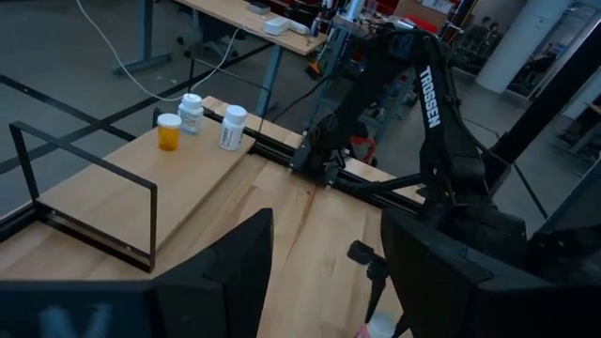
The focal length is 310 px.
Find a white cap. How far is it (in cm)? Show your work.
Pixel: (167, 120)
Opposite edges: (157, 121), (181, 121)
Apparent size = 181 - 157 = 24 px
True size ≈ 4.5 cm
Depth = focal length · true size / apparent size = 310 · 4.5 / 24 = 58.1 cm
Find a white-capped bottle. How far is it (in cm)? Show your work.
Pixel: (235, 120)
Opposite edges: (227, 149), (237, 105)
Apparent size = √((237 - 227)² + (149 - 105)²) = 45 px
True size ≈ 10.1 cm
Depth = focal length · true size / apparent size = 310 · 10.1 / 45 = 69.6 cm
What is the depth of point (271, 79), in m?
2.50
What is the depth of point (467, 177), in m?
0.40
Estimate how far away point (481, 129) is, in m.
4.20
